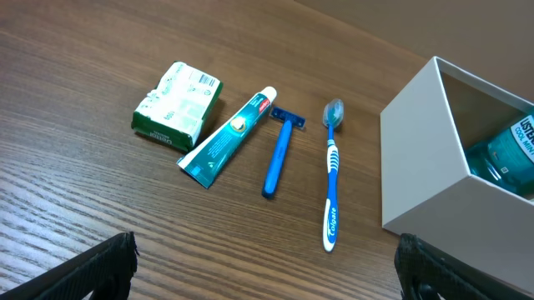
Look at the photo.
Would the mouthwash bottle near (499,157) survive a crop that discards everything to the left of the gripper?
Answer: yes
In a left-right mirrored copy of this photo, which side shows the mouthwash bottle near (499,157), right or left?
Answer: left
